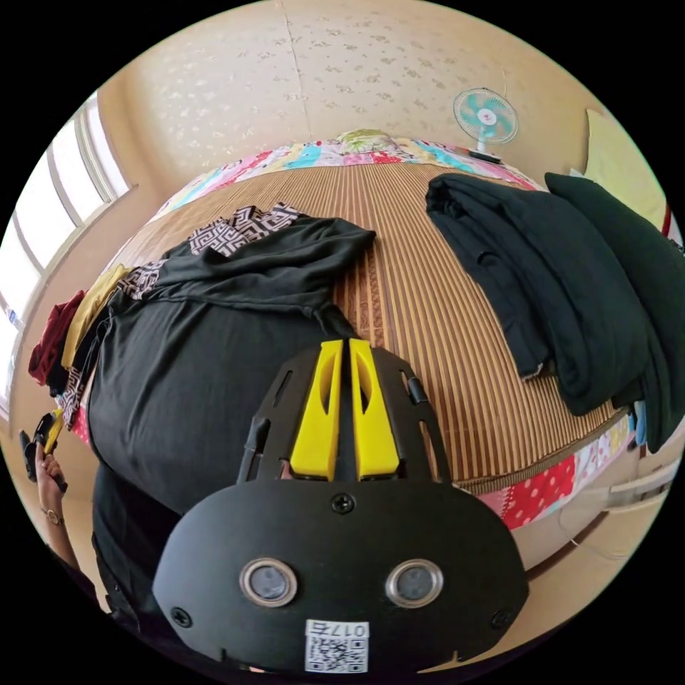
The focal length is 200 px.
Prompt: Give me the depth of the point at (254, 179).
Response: ~61.0 centimeters

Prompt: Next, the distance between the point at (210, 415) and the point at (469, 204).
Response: ~41.6 centimeters

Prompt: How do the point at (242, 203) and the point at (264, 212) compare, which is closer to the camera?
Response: the point at (264, 212)

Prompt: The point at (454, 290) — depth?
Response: ~22.6 centimeters

